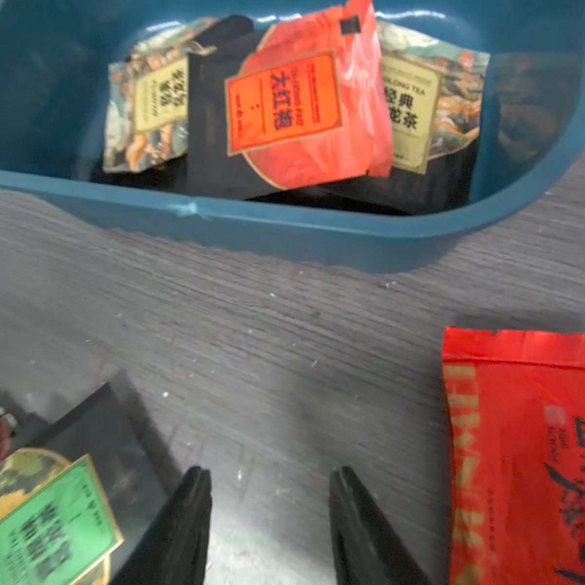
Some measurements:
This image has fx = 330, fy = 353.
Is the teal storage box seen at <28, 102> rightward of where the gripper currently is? No.
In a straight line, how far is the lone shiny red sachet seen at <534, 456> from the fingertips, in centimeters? The fingertips are 8.7 cm from the lone shiny red sachet seen at <534, 456>.
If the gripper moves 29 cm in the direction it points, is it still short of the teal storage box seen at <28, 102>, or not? No.
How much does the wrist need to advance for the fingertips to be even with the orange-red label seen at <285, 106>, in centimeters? Approximately 8.3 cm.
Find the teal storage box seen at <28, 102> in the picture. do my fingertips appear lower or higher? The fingertips are lower in the picture.
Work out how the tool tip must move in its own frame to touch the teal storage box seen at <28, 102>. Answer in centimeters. The TCP reaches the teal storage box seen at <28, 102> after a tool-frame translation of 13.1 cm to the left, 9.5 cm up and 13.0 cm forward.
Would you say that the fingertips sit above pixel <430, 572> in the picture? Yes.
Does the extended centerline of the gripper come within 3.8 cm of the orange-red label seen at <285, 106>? No.
